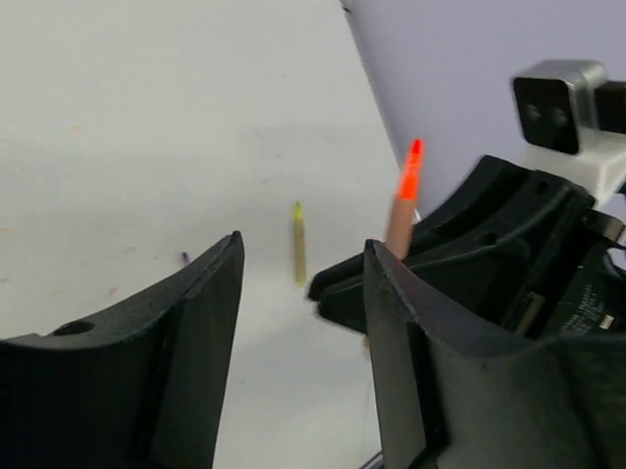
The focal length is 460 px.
Operator: Turning the picture a quarter turn counterclockwise, is the orange cap near 411,170 then below or above the yellow-green pen near 297,214? Format: JSON
Robot: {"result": "above"}
Operator: If depth keying removed only the more distant of the yellow-green pen near 297,214 and the orange cap near 411,170, would the orange cap near 411,170 disappear from the picture? Format: JSON
Robot: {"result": "no"}
Operator: If this camera image were flipped horizontally once, which side of the yellow-green pen near 297,214 would the orange cap near 411,170 be on: right or left? Format: JSON
Robot: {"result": "left"}
Operator: Comparing closeness to the camera, which of these claims is accurate: the orange cap near 411,170 is nearer or the yellow-green pen near 297,214 is nearer? Format: JSON
Robot: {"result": "the orange cap is nearer"}
